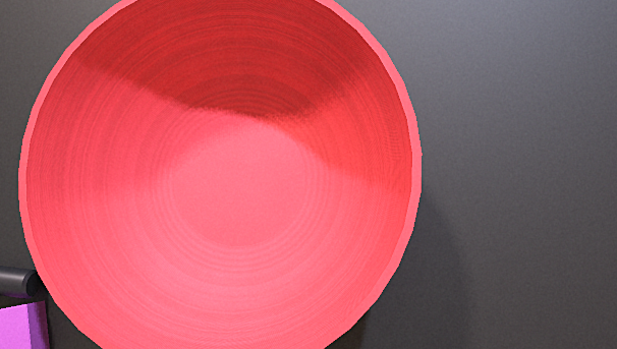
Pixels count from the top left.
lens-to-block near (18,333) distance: 213 mm
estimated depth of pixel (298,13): 193 mm
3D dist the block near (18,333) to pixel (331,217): 140 mm
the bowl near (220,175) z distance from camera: 222 mm
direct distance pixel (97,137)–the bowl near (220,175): 53 mm
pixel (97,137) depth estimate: 210 mm
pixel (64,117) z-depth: 198 mm
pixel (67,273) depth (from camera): 186 mm
